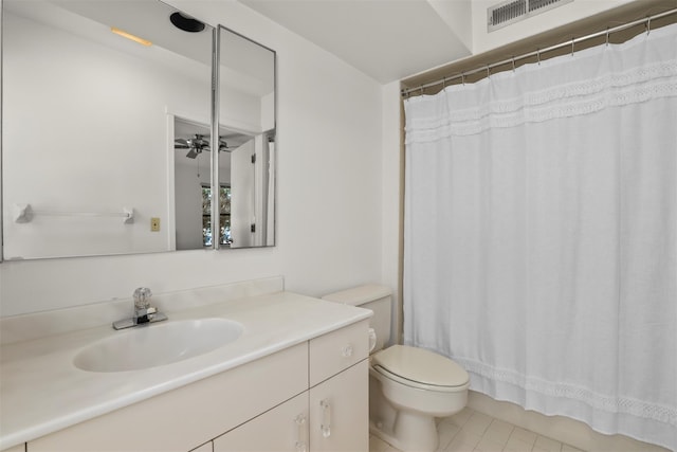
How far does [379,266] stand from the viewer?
7.93 feet

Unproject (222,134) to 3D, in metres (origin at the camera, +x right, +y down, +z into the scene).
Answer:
(-0.52, -0.41, 1.47)

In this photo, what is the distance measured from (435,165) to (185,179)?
1.50m

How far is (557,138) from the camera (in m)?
1.69

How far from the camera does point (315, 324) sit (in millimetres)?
1148

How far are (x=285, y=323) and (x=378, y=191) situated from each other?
146 centimetres

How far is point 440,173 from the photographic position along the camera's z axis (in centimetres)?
213

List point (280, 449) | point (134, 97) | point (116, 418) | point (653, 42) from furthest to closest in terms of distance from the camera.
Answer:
point (653, 42) → point (134, 97) → point (280, 449) → point (116, 418)

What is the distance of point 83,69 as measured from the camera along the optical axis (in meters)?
1.11

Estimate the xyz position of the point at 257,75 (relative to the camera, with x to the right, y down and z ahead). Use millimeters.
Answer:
(-392, -728, 1592)

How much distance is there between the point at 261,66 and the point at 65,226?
3.55 ft

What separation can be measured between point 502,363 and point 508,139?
49.7 inches

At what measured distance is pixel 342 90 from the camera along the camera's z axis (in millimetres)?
2082

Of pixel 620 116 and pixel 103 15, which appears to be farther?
pixel 620 116

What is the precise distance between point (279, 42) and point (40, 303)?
4.95 feet

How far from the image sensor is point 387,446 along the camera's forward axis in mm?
1741

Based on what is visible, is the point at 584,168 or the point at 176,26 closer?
the point at 176,26

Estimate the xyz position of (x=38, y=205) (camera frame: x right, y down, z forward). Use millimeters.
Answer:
(-936, -63, 1025)

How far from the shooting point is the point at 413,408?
1.56 meters

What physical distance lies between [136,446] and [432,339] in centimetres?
178

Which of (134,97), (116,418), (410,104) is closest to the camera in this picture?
(116,418)

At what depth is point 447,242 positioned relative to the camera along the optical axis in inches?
82.2

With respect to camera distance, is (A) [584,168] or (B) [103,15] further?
(A) [584,168]
